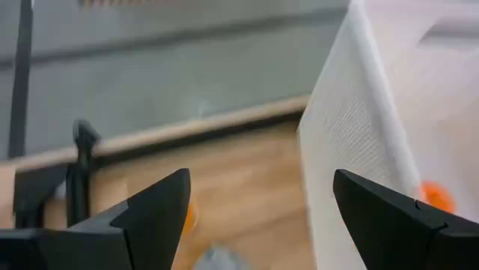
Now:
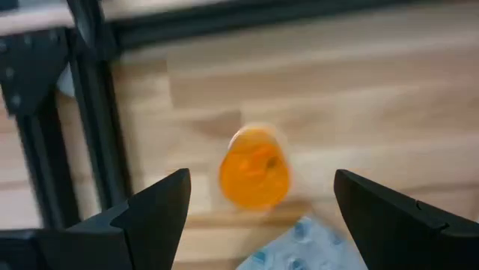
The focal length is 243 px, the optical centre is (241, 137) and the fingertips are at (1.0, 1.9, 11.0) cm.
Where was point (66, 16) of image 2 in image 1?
[72, 156]
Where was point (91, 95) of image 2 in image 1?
[77, 195]
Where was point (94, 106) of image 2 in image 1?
[78, 201]
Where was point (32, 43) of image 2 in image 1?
[41, 170]
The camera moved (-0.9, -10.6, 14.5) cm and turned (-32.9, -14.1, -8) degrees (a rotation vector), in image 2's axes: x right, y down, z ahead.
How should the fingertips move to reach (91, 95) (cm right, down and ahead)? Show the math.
Match in image 1: (77, 195)
Lens distortion: small
Without the rotation = (77, 195) rotated by (32.9, 14.1, 8) degrees = (151, 34)
Shift in y = 34 - 95 = -61 px
Pixels from centre = 34 - 137 = -103 px
Depth = (focal length * move down - pixels from centre * move ahead) / shift = (243 * (-10.6) - (-103) * 14.5) / (-61) = (-2575.8 - (-1493.5)) / (-61) = -1082.3 / (-61) = 17.7 cm
Right of the camera = (x - centre x) * depth / focal length = (91 - 241) * 17.7 / 243 = -10.9 cm
Down from the camera = (y - centre y) * depth / focal length = (95 - 137) * 17.7 / 243 = -3.1 cm
From the fingertips = (right, down, depth) - fingertips = (-10.9, -3.1, 17.7) - (1.0, 1.9, 11.0) = (-11.9, -5.0, 6.7) cm
Between the fingers? no
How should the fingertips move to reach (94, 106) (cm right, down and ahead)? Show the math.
Match in image 1: (78, 201)
Lens distortion: small
Without the rotation = (78, 201) rotated by (32.9, 14.1, 8) degrees = (153, 40)
Shift in y = 40 - 106 = -66 px
Pixels from centre = 40 - 137 = -97 px
Depth = (focal length * move down - pixels from centre * move ahead) / shift = (243 * (-10.6) - (-97) * 14.5) / (-66) = (-2575.8 - (-1406.5)) / (-66) = -1169.3 / (-66) = 17.7 cm
Right of the camera = (x - centre x) * depth / focal length = (94 - 241) * 17.7 / 243 = -10.7 cm
Down from the camera = (y - centre y) * depth / focal length = (106 - 137) * 17.7 / 243 = -2.3 cm
From the fingertips = (right, down, depth) - fingertips = (-10.7, -2.3, 17.7) - (1.0, 1.9, 11.0) = (-11.7, -4.2, 6.7) cm
Between the fingers? no
